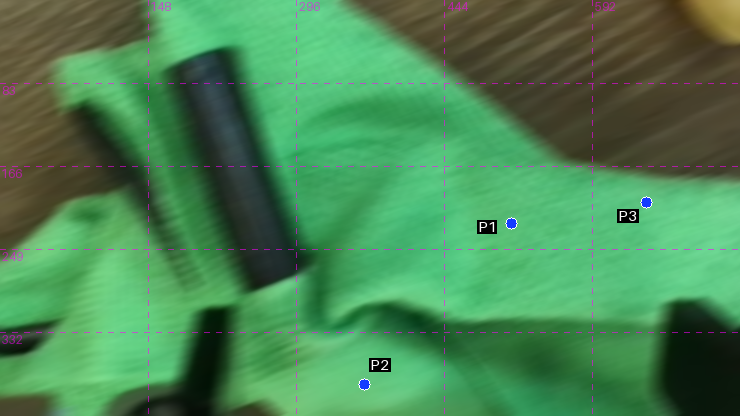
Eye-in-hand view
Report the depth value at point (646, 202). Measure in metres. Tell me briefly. Depth: 0.178m.
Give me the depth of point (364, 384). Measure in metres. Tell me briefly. Estimated at 0.181m.
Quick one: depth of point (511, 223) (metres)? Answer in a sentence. The camera is 0.177m from point (511, 223).
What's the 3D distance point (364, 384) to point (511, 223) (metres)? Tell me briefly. Around 0.050m, point to point.
